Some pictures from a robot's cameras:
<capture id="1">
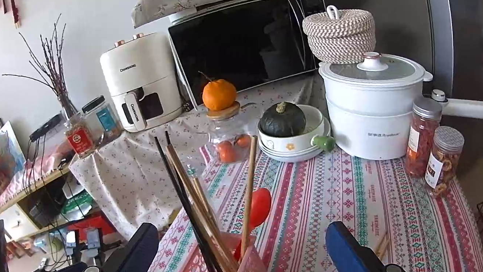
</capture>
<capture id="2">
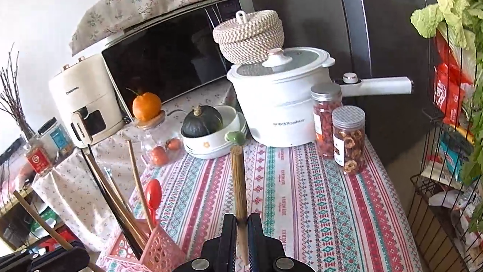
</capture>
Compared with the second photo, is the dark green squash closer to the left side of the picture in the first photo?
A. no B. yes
A
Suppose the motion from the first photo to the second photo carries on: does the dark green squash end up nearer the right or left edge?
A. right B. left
B
